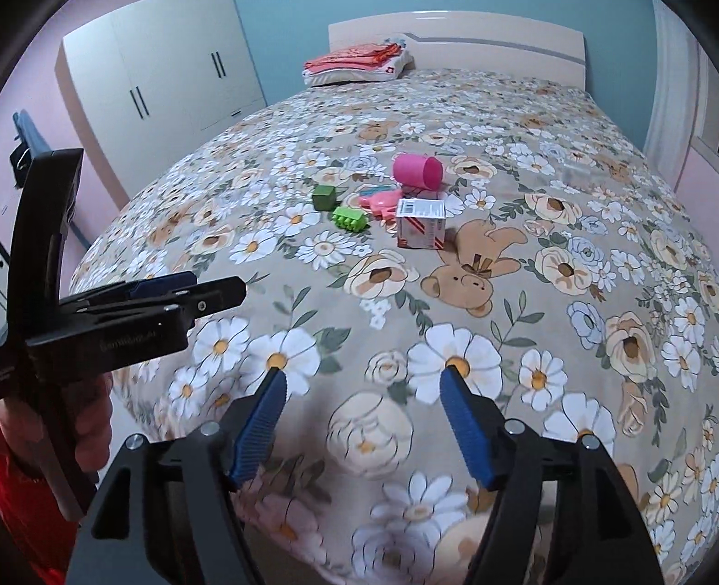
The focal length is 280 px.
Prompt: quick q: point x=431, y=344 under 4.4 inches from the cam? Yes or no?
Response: No

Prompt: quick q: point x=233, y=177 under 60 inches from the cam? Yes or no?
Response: Yes

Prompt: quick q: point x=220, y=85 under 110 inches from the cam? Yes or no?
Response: Yes

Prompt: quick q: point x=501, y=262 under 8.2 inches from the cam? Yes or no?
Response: No

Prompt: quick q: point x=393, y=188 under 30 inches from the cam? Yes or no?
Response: Yes

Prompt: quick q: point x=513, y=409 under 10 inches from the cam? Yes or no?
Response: Yes

